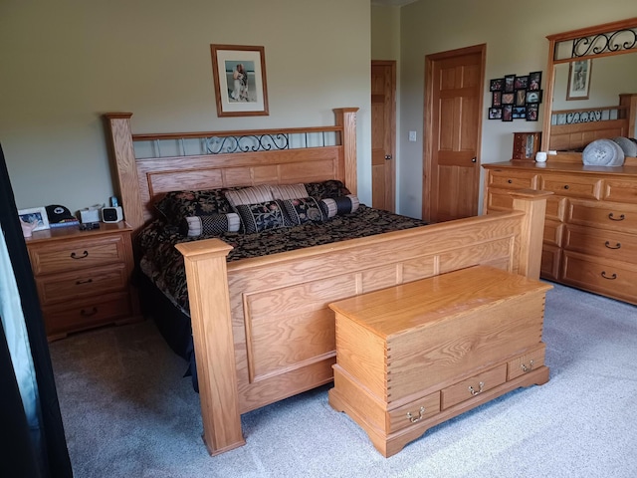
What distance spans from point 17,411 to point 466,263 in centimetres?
220

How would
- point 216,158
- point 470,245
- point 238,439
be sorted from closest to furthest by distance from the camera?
point 238,439 < point 470,245 < point 216,158

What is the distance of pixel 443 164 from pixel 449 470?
13.3 ft

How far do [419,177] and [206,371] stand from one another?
4327 millimetres

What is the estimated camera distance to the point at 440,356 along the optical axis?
2039mm

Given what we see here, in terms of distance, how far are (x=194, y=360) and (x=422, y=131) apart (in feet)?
13.8

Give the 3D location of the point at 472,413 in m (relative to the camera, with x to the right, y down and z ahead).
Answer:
(0.74, 0.84, 2.24)

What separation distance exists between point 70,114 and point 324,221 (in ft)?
6.66

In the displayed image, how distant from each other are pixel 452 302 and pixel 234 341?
3.29 feet

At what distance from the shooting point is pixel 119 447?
2.10 metres

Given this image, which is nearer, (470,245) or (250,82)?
(470,245)

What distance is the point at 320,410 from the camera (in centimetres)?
232

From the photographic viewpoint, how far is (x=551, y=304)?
3490 mm

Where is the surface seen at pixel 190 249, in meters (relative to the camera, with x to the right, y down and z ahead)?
(-0.49, 0.04, 1.79)

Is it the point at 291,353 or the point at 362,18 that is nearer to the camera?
the point at 291,353

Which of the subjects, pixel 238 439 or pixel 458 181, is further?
pixel 458 181

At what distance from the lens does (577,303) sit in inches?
137

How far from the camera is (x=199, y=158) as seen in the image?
379cm

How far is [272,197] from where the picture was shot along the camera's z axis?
3674 millimetres

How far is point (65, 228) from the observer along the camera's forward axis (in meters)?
3.36

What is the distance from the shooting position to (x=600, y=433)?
2.07 m

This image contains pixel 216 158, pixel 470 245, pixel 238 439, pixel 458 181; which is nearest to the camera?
pixel 238 439

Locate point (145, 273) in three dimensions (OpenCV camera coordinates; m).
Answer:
(-1.20, 0.24, 3.23)
